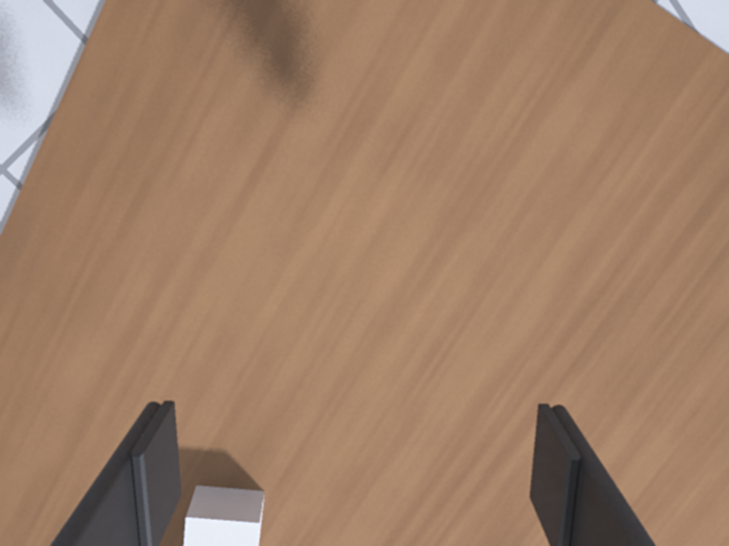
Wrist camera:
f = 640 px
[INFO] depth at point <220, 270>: 19 centimetres
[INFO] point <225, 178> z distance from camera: 18 centimetres
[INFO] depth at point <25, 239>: 18 centimetres
